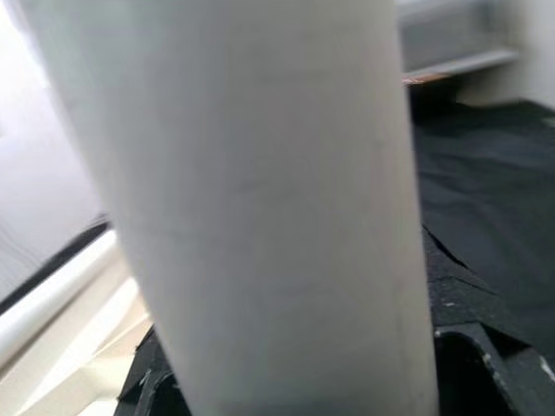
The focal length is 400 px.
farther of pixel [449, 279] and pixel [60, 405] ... pixel [60, 405]
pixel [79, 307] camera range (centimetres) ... 38.0
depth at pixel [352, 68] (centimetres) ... 4.7
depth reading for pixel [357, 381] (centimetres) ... 6.0
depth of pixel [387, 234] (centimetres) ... 5.6
